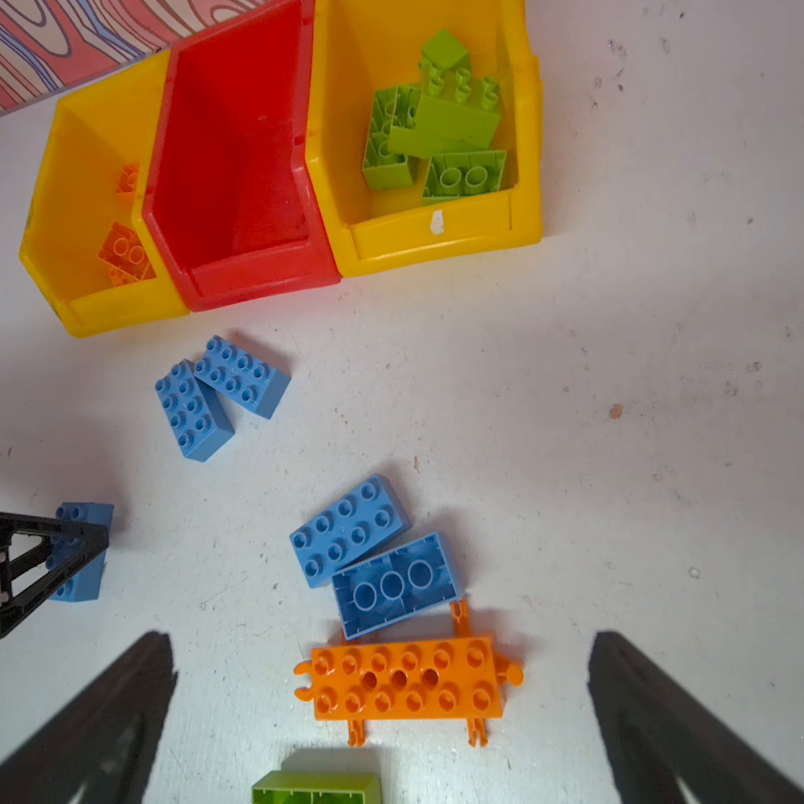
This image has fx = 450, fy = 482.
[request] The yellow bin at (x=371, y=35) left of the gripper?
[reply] yes
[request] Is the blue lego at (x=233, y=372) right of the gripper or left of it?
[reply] left
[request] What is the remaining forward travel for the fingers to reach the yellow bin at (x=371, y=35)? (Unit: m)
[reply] 0.327
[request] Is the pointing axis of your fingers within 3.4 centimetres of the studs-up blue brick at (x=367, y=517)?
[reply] no
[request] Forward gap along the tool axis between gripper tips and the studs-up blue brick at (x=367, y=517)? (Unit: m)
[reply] 0.136
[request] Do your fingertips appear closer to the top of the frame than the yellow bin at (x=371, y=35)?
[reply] no
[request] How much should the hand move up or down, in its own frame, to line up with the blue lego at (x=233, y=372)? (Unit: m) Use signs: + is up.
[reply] -0.035
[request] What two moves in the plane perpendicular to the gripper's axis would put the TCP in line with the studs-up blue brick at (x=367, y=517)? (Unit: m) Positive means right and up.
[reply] [-0.010, -0.079]
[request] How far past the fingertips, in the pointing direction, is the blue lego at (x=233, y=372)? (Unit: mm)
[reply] 225
